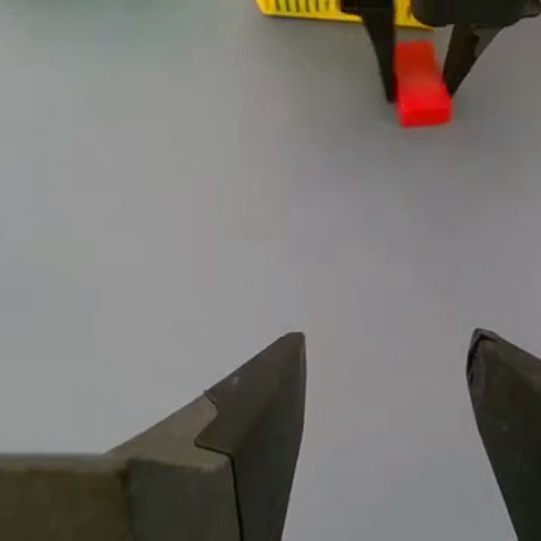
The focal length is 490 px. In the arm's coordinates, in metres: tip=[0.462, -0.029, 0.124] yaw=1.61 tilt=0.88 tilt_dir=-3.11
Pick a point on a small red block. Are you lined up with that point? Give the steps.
Small red block: pixel (421, 92)
Going straight down, the gripper lands at: (365, 459)
Offset right in the image ≈ 0.038 m
Offset up in the image ≈ 0.205 m
Image right, in the arm's axes = (cos(yaw), sin(yaw)) = (cos(1.61), sin(1.61)) = (-0.039, 0.999)
Image up, in the arm's axes = (-sin(yaw), cos(yaw)) = (-0.999, -0.039)
Move = offset right × image right + offset up × image up = 0.038 × (-0.039, 0.999) + 0.205 × (-0.999, -0.039) = (-0.206, 0.030) m
New position = tip + move = (0.462, -0.029) + (-0.206, 0.030) = (0.256, 0.001) m
Distance to move = √((-0.206)² + 0.030²) = 0.208 m
Lined up (within 0.02 m)? 0.208 ≥ 0.02, so no
